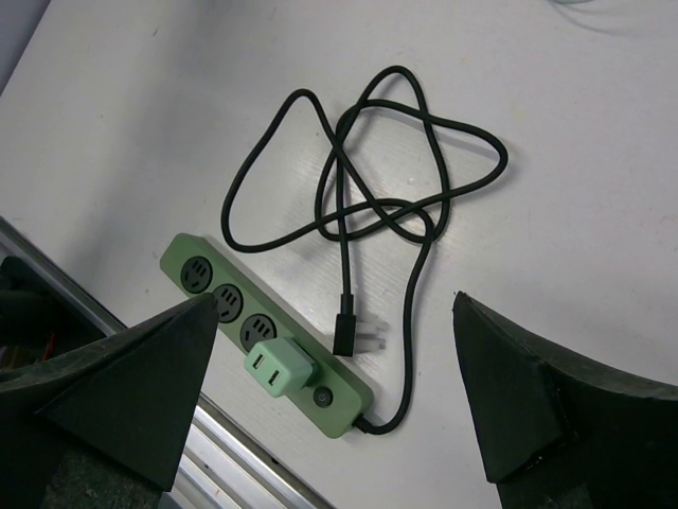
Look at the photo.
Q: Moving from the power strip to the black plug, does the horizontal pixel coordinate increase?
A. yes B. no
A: A
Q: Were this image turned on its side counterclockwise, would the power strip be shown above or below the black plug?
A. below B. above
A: A
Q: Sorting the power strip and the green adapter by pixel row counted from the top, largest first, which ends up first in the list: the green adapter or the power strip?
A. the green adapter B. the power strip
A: A
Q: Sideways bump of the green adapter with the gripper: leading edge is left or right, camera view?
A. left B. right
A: A
